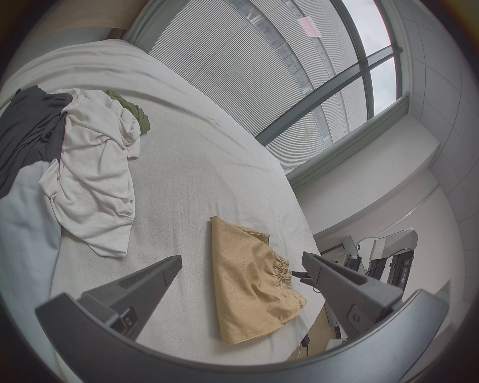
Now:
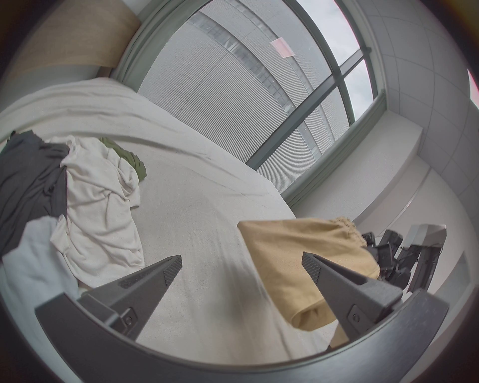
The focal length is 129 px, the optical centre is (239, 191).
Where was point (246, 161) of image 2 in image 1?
[255, 136]
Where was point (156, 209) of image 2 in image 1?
[155, 163]
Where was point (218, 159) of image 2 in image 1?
[226, 127]
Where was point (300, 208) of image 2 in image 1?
[303, 192]
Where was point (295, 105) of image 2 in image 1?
[314, 87]
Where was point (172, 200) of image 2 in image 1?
[173, 157]
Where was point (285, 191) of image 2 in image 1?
[289, 173]
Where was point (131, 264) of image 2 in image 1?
[120, 214]
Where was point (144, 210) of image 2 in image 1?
[142, 162]
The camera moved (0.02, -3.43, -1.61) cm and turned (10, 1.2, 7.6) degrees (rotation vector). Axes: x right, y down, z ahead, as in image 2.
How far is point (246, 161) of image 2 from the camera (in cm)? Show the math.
In image 1: (255, 136)
Lens distortion: small
With the camera's turn undone = (255, 136) rotated by (-10, -1.2, -7.6) degrees = (246, 160)
Parallax in y = 160 - 161 = -1 px, too small to triangulate
Depth ≈ 152.2 cm
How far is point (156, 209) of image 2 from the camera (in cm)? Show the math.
In image 1: (155, 163)
Lens distortion: too large to triangulate
Depth ≈ 26.5 cm
